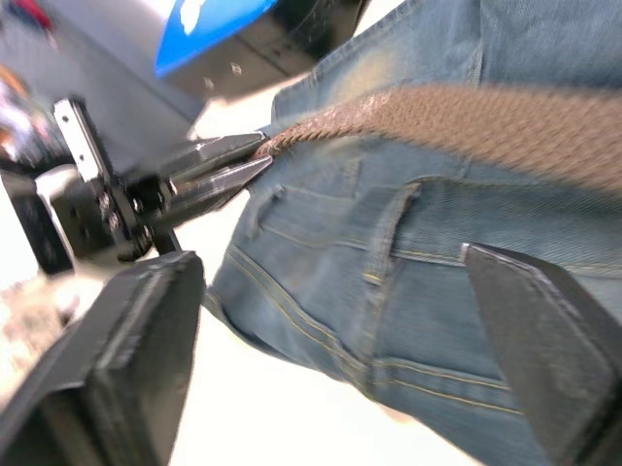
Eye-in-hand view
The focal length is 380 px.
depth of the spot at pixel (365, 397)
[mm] 201 millimetres.
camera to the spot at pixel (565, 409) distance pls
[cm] 6.4 centimetres.
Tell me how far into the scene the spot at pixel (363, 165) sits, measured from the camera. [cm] 28.5 centimetres.
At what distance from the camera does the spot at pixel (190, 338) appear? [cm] 8.3 centimetres.
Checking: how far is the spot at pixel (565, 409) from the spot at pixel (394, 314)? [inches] 5.2 inches.
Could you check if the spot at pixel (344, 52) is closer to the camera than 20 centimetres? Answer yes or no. No.
